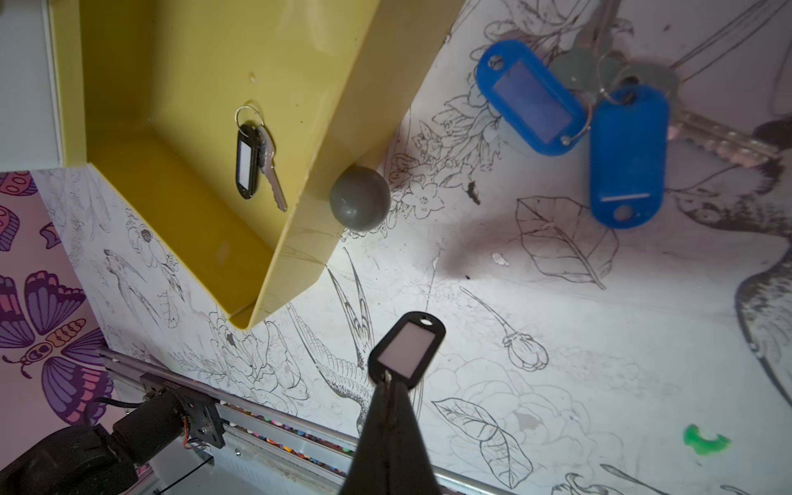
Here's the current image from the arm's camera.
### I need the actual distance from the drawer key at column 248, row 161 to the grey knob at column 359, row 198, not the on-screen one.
4.5 in

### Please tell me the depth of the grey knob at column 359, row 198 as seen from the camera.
4.8 in

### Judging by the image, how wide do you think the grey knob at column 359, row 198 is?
1.1 in

